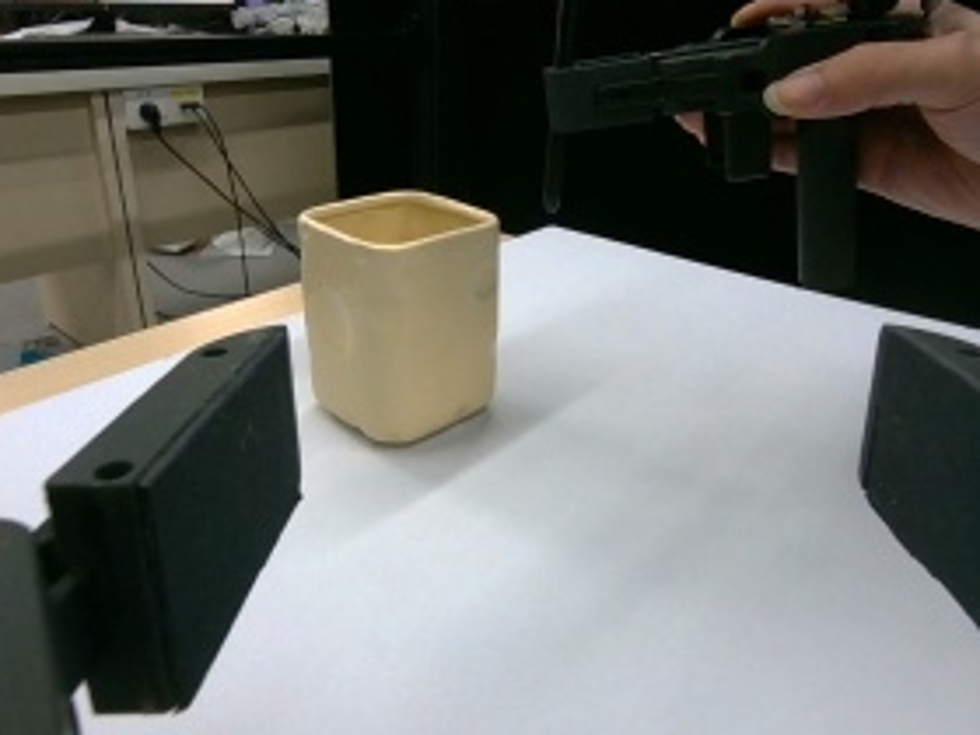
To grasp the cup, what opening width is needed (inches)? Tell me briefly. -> Around 3.7 in, I'd say.
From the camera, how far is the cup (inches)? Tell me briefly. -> About 13.7 in.
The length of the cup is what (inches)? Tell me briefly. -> I'd put the cup at 5.4 in.
